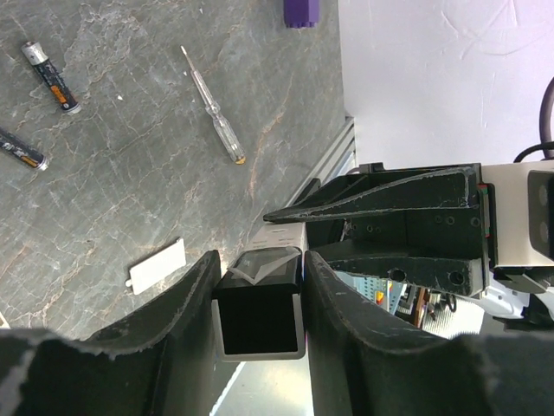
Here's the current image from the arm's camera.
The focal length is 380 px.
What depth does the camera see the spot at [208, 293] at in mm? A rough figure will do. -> I'd estimate 107 mm.
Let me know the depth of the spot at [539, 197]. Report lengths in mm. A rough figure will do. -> The depth is 187 mm.
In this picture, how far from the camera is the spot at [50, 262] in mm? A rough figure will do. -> Roughly 228 mm.
